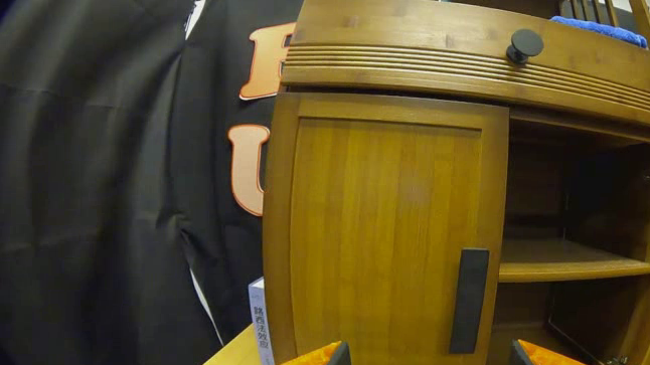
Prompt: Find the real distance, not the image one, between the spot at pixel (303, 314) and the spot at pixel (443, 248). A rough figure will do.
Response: about 18 centimetres

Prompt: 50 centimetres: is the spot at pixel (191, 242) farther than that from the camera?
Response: yes

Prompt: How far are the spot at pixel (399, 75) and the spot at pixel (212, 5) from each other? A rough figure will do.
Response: about 102 centimetres

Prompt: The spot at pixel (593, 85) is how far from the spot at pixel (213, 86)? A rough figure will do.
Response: about 101 centimetres

